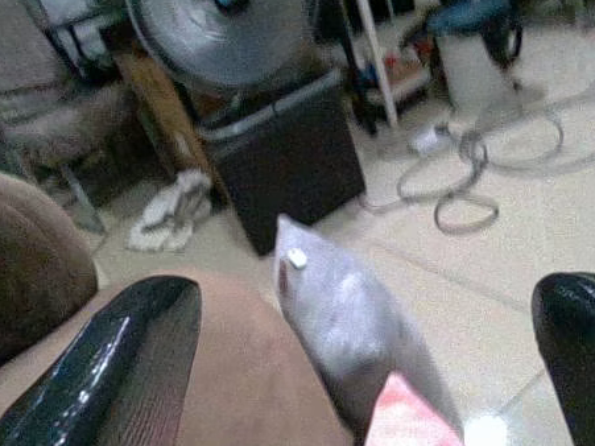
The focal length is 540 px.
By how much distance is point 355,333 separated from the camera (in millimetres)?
533

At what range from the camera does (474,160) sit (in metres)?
1.494

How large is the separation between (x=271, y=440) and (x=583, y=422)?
0.396 m

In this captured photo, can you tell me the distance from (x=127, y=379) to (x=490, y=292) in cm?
104.7

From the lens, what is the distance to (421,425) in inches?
16.93

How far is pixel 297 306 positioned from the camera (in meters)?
0.616

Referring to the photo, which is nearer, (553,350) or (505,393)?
(553,350)

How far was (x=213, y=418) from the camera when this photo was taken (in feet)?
1.523

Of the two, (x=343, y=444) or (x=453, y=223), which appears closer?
(x=343, y=444)

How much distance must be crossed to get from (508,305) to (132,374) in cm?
101.7

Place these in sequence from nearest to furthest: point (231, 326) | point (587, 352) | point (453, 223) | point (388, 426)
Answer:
1. point (587, 352)
2. point (388, 426)
3. point (231, 326)
4. point (453, 223)

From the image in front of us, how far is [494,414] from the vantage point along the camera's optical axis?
0.810 meters

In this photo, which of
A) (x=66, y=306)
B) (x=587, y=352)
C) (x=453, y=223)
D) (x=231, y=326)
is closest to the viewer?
(x=587, y=352)

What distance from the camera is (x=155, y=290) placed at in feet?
0.295

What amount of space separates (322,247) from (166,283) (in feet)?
1.893

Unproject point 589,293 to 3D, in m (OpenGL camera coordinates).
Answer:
(0.047, -0.011, -0.085)

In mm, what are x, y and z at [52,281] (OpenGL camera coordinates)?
(-330, -80, -739)

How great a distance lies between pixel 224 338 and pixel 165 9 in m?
0.971

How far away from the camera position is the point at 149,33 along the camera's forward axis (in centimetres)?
129.6

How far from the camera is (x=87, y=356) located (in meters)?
0.070

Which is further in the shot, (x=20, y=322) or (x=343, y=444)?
(x=20, y=322)

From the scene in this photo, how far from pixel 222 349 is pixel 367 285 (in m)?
0.174

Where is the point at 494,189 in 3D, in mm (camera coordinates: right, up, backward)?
(493, 84, -1336)
